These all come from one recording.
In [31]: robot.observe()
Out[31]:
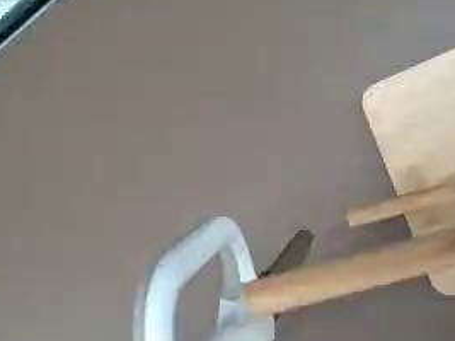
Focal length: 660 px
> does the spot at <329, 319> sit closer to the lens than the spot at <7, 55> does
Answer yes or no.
yes
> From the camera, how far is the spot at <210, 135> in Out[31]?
Its depth is about 20.7 in.
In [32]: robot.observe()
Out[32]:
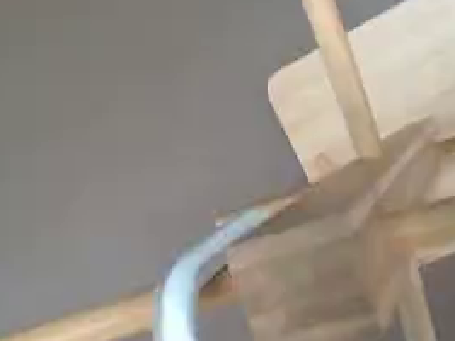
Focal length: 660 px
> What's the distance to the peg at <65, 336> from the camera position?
Looks like 6.1 in.
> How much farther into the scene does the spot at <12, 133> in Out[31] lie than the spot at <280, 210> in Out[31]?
The spot at <12, 133> in Out[31] is farther by 3.0 in.
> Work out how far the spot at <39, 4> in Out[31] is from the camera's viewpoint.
23.1 in from the camera.
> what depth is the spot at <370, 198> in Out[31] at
The spot at <370, 198> in Out[31] sits about 19.1 in away.
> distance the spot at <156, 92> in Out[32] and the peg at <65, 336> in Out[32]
14.2 in
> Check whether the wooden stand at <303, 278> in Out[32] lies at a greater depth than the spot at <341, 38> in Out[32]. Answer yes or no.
no
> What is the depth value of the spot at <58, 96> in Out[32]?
Somewhere near 20.9 in.
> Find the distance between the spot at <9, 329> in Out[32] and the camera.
Somewhere near 22.9 in.
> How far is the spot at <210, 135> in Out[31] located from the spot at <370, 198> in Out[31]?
roughly 5.3 in
